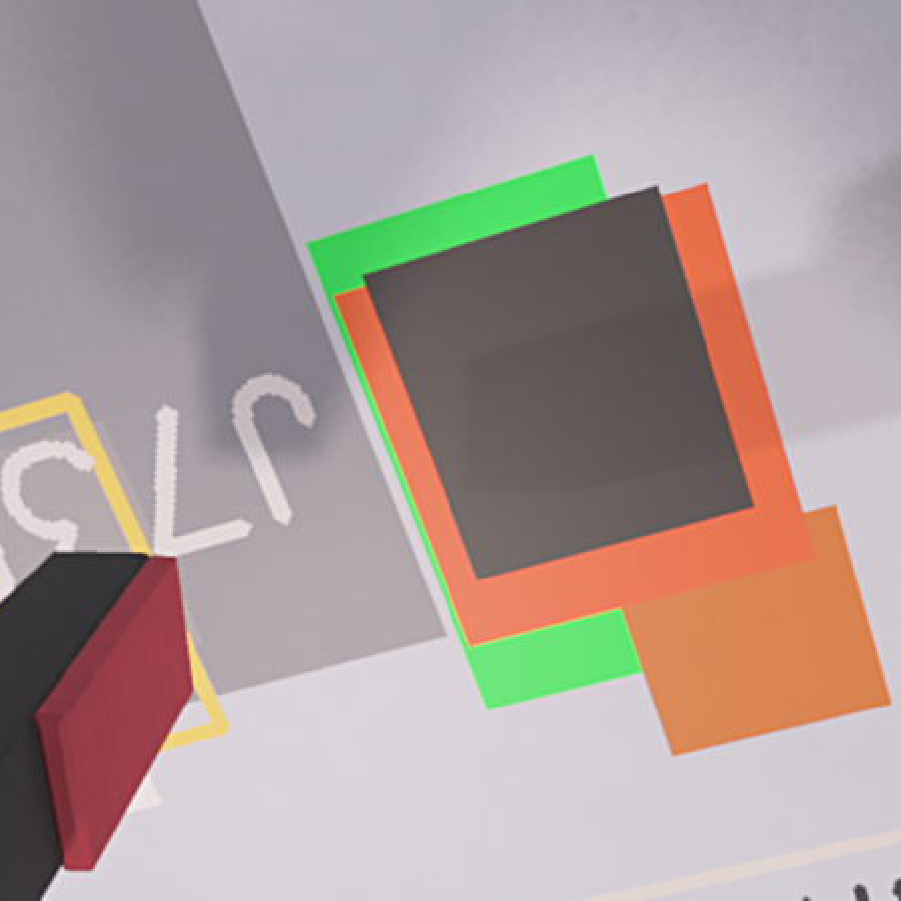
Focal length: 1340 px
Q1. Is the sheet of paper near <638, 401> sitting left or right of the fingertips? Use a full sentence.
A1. Relative to my fingers, the sheet of paper near <638, 401> is on my left.

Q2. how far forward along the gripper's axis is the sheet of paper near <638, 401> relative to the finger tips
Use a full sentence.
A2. The forward offset of the sheet of paper near <638, 401> from the gripper's fingertips along the approach axis is 0.9 in.

